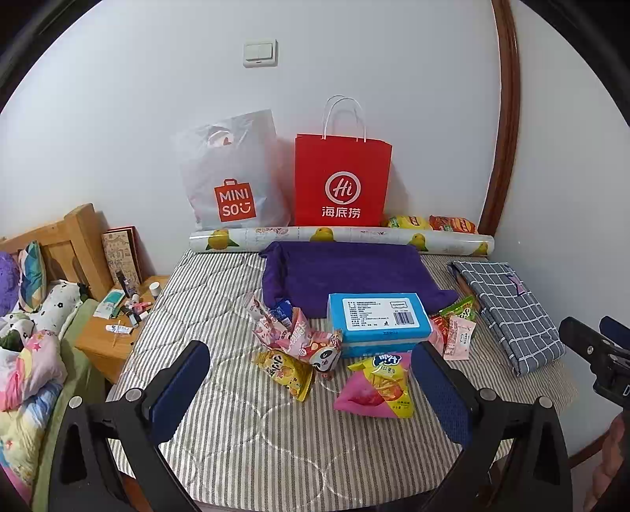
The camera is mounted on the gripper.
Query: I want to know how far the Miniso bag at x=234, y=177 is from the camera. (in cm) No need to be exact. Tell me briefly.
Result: 49 centimetres or so.
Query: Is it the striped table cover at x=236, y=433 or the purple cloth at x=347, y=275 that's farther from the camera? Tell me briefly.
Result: It would be the purple cloth.
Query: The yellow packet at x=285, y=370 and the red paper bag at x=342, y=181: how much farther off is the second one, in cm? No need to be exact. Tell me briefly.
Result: Estimated 24 centimetres.
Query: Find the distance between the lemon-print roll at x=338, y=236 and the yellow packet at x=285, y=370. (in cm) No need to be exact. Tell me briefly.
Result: Approximately 36 centimetres.
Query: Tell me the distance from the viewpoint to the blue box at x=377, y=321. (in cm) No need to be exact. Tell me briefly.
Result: Roughly 34 centimetres.
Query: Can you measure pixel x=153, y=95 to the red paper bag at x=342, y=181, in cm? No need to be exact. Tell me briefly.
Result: The distance is about 61 centimetres.
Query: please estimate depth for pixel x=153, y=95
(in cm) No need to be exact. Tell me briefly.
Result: It's about 44 centimetres away.
